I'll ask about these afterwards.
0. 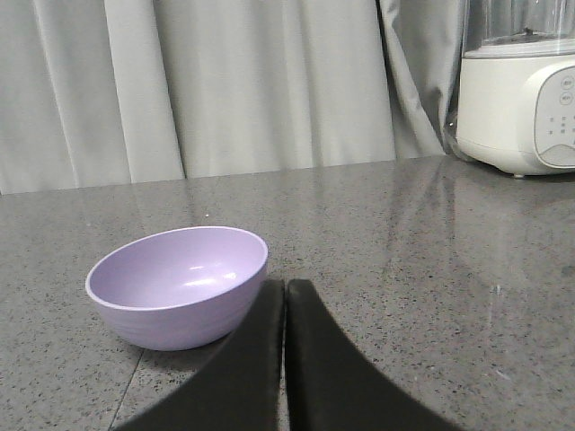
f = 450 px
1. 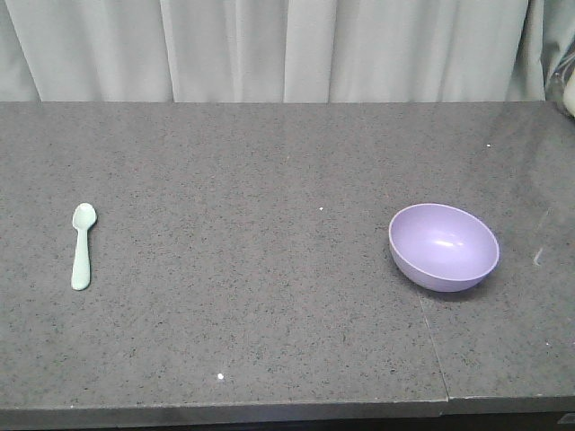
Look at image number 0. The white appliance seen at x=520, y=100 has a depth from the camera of 0.582 metres.
